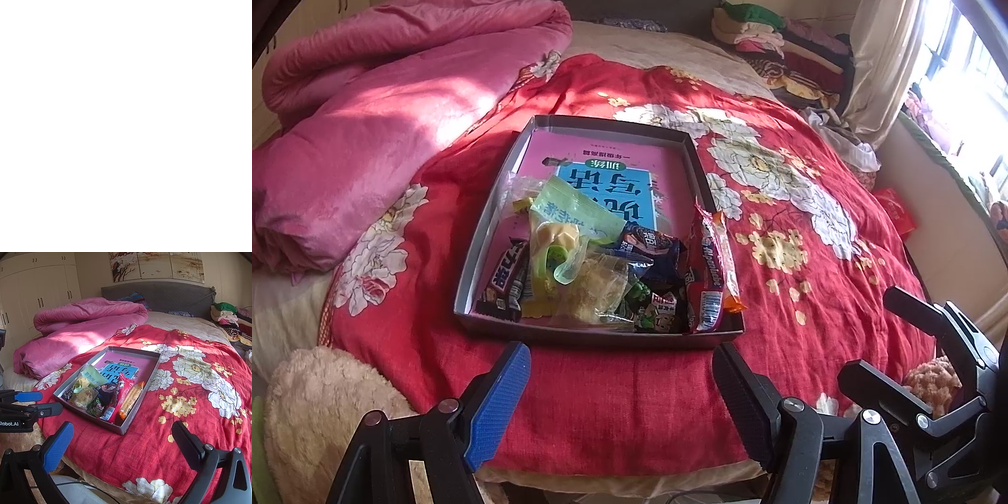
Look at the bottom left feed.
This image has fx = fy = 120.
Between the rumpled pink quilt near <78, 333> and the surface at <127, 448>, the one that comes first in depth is the surface at <127, 448>.
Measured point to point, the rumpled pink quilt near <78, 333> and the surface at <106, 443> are 544mm apart.
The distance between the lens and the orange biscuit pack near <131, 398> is 244mm.
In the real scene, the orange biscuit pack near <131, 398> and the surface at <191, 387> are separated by 174mm, point to point.
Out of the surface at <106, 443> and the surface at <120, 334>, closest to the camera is the surface at <106, 443>.
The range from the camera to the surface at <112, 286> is 1888mm.
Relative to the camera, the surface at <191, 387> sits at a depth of 288mm.
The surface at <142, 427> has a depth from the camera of 227mm.
